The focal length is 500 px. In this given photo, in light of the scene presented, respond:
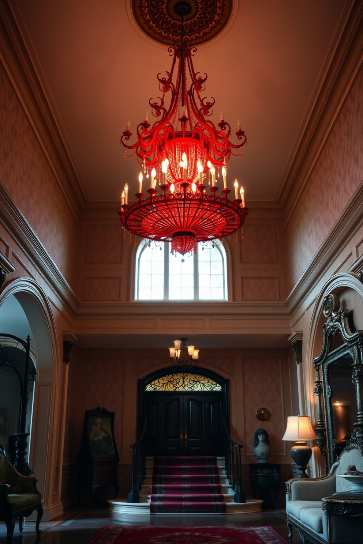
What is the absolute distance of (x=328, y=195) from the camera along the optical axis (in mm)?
7297

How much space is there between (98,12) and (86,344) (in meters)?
6.82

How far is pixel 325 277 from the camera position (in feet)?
24.5

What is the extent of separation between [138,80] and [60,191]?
272 centimetres

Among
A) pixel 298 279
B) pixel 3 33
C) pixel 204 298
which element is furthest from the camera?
pixel 204 298

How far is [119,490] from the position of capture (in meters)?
10.3

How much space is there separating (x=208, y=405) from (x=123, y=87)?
275 inches

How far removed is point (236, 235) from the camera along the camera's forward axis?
31.0ft

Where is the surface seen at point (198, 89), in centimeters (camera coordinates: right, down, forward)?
(17, -186, 508)

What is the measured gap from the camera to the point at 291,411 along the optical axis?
10.5 m

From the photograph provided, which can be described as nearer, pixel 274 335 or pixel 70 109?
pixel 70 109

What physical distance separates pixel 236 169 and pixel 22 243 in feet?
14.8

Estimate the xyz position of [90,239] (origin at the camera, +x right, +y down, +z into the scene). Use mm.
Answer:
(-1950, -694, 10703)

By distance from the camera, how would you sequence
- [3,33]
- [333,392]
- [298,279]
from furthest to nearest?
[298,279] > [333,392] > [3,33]

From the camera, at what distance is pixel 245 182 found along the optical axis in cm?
991

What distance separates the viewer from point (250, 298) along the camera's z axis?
10180 millimetres

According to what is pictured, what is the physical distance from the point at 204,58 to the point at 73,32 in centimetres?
174

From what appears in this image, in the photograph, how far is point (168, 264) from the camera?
10789mm

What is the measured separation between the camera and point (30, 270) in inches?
279

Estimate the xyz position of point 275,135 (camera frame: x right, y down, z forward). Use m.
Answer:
(1.57, -2.28, 8.30)

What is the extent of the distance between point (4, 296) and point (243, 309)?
516 centimetres

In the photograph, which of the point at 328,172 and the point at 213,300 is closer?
the point at 328,172
